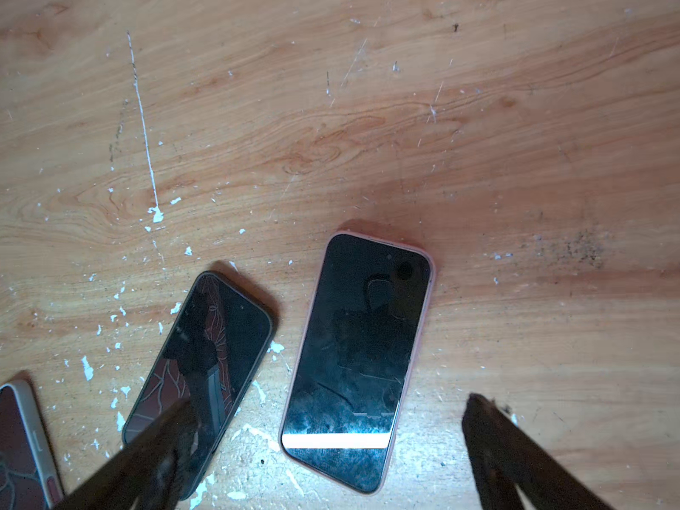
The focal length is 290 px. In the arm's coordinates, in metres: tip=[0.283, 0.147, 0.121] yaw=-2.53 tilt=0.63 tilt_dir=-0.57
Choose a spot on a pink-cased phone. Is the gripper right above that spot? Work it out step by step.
Pink-cased phone: pixel (358, 361)
Going straight down, the gripper lands at: (367, 346)
Error right in the image ≈ -0.006 m
Error up in the image ≈ -0.009 m
Image right, in the arm's axes = (cos(yaw), sin(yaw)) = (cos(-2.53), sin(-2.53)) = (-0.819, -0.574)
Image up, in the arm's axes = (-sin(yaw), cos(yaw)) = (0.574, -0.819)
Move = error right × image right + error up × image up = -0.006 × (-0.819, -0.574) + (-0.009) × (0.574, -0.819) = (0.000, 0.011) m
New position = tip + move = (0.283, 0.147) + (0.000, 0.011) = (0.283, 0.158) m
Length of the move = √(0.000² + 0.011²) = 0.011 m
Lined up (within 0.02 m)? 0.011 < 0.02, so yes
